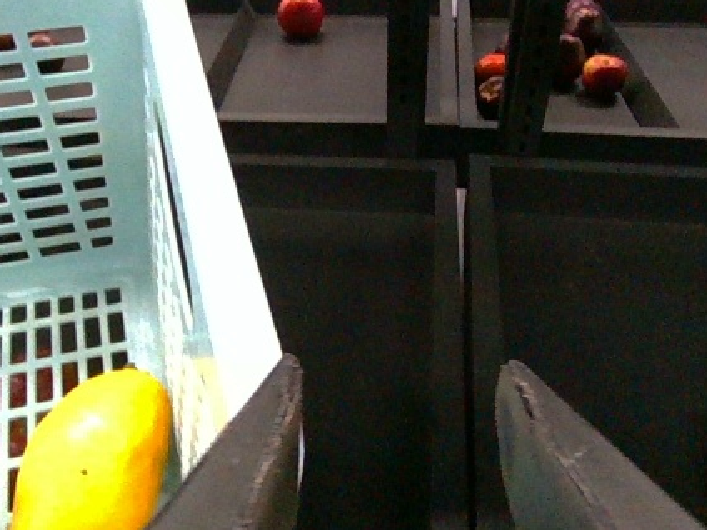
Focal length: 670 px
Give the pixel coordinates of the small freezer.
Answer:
I can't answer that: there isn't a small freezer in the photo.
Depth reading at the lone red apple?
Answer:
The z-distance from the camera to the lone red apple is 1405 mm.
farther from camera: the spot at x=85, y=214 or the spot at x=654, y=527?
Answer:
Out of the spot at x=85, y=214 and the spot at x=654, y=527, the one further from the camera is the spot at x=85, y=214.
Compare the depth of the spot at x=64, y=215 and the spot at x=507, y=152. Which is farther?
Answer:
Between the spot at x=64, y=215 and the spot at x=507, y=152, the one lying at greater depth is the spot at x=507, y=152.
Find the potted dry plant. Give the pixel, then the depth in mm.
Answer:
The camera can't see the potted dry plant from here.
